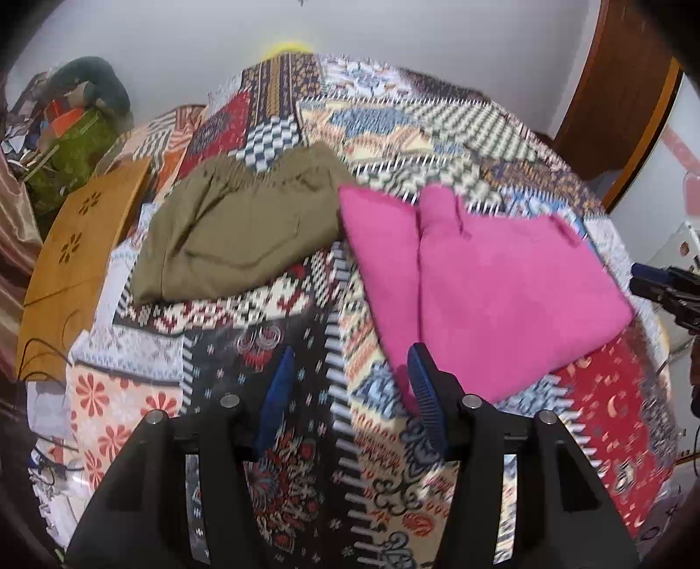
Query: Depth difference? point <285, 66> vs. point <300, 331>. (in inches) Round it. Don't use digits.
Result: ten inches
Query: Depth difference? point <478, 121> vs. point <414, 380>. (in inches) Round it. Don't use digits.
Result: thirteen inches
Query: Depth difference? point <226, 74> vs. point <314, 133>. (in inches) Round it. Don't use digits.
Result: twenty-two inches
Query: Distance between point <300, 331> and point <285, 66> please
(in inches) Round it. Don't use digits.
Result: twenty-three inches
